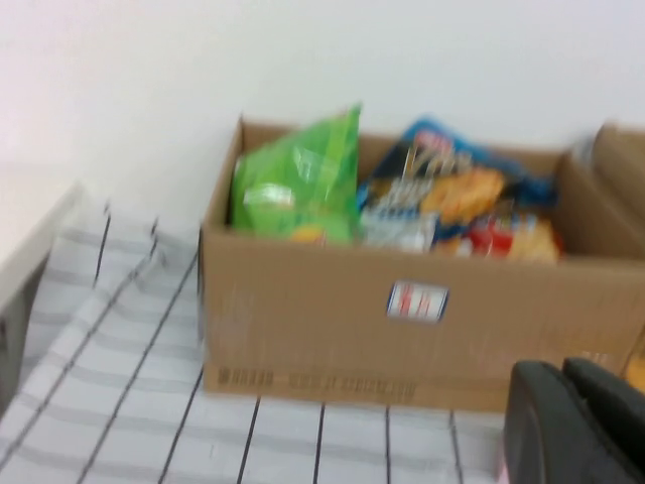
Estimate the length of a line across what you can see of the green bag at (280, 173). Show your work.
True size ~ 10.5 cm
Endpoints: (235, 173), (356, 174)
Size in the image = sqrt((356 - 235)**2 + (174 - 173)**2) = 121 px
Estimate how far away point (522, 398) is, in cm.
10.3
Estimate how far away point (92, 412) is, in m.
0.418
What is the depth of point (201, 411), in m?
0.430
